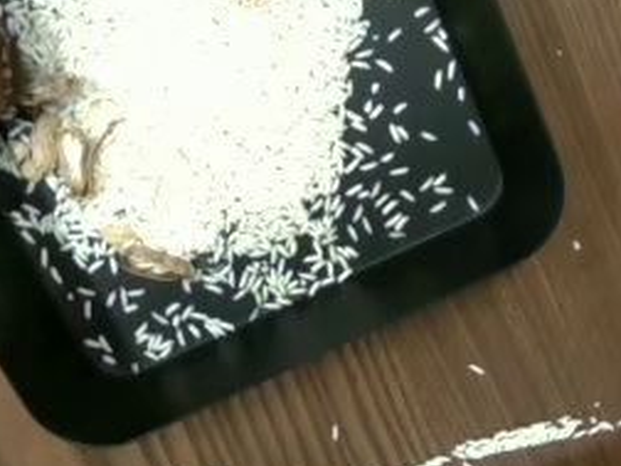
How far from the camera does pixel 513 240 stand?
0.269 metres

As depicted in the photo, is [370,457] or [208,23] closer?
[208,23]

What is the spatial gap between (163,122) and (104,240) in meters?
0.047

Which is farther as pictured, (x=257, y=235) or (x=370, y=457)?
(x=370, y=457)

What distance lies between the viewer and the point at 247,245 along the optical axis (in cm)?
29.1

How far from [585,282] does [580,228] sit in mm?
21

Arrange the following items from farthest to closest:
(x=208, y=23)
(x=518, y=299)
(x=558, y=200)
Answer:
(x=518, y=299) > (x=208, y=23) > (x=558, y=200)

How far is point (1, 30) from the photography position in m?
0.277

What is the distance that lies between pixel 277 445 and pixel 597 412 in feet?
0.420

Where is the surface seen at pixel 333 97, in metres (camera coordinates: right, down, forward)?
(0.009, -0.047, 0.281)

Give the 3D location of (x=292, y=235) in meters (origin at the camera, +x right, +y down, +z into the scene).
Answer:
(-0.006, 0.001, 0.290)

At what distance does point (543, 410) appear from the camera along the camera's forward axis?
308 millimetres

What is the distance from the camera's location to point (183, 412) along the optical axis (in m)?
0.279

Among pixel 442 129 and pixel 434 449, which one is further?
pixel 434 449

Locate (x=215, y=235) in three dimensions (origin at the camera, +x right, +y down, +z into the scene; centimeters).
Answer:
(-3.3, 0.1, 28.9)

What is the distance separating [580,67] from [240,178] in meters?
0.128

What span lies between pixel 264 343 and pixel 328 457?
0.190ft

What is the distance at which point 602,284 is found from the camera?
29.8 centimetres

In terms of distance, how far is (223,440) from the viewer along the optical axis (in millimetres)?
309

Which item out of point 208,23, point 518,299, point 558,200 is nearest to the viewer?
point 558,200

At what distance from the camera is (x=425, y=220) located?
29.1 cm

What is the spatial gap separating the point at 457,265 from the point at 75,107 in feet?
0.464

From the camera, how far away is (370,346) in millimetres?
303
